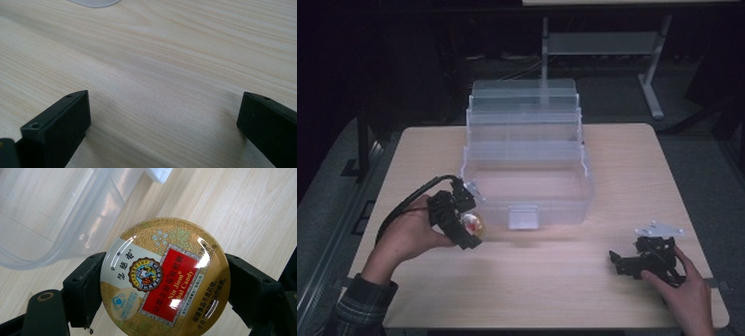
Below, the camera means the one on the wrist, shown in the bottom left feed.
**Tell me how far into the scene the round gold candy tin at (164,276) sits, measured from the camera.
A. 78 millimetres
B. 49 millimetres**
A.

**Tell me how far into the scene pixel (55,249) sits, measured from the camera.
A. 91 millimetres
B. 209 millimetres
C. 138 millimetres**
B.

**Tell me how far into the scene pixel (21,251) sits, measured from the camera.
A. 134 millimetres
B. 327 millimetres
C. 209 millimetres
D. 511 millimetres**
C.

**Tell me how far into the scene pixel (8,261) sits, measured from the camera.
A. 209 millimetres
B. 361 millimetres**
A.

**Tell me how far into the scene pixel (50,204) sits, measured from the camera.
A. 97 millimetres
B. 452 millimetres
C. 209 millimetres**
C.

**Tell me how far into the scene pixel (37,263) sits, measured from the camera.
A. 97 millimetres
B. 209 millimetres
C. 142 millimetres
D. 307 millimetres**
B.

